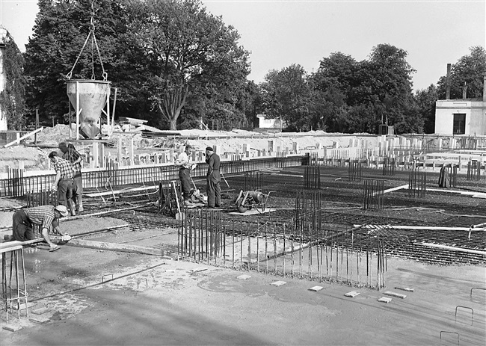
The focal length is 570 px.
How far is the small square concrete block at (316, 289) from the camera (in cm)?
722.9
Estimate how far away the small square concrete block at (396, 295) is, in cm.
694.3
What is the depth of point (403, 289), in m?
7.23
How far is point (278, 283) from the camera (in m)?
7.48
